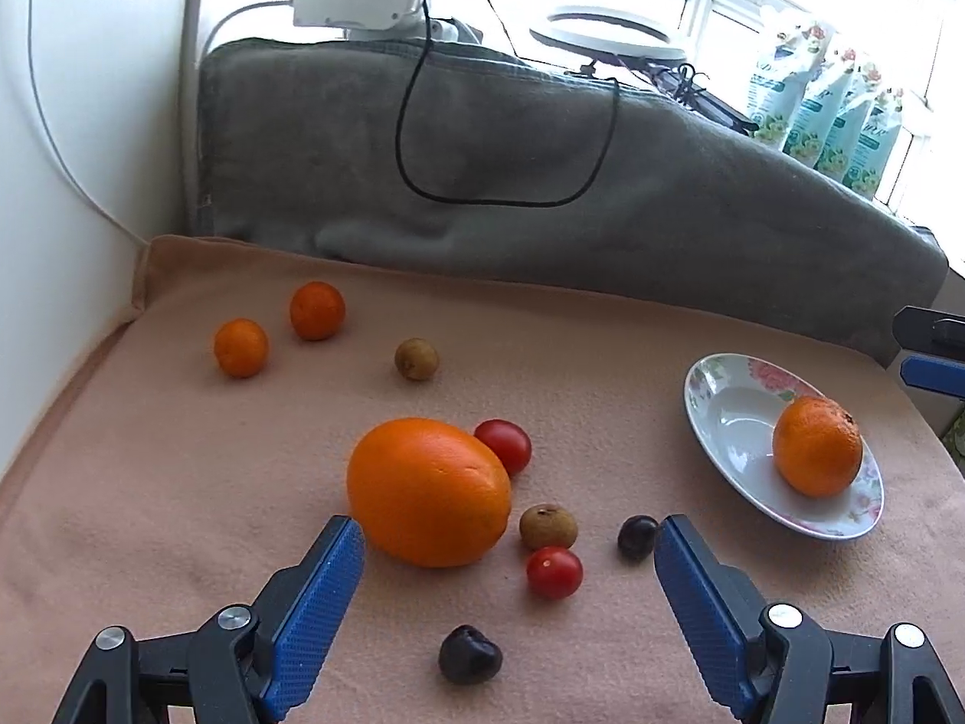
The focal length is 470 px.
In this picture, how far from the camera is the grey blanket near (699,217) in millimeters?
354
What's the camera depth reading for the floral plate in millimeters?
338
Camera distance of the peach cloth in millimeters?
198
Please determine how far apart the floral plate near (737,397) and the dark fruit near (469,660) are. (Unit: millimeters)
281
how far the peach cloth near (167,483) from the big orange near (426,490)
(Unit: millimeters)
149
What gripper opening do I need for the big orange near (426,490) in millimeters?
72
